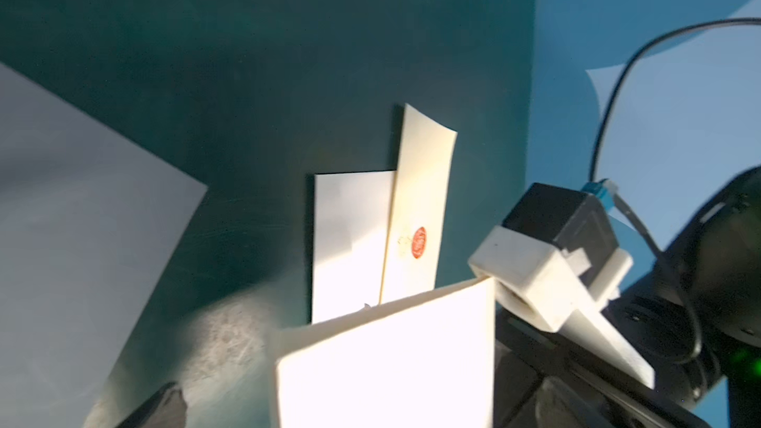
**Question:** Quick one: is the grey envelope at (x=1, y=253) leftward of the tool tip?
**Answer:** yes

**Question:** how to center the jaws on the bright paper at (x=382, y=390)? left or right, up or down, how much
**Answer:** 0.3 in to the right, 0.8 in down

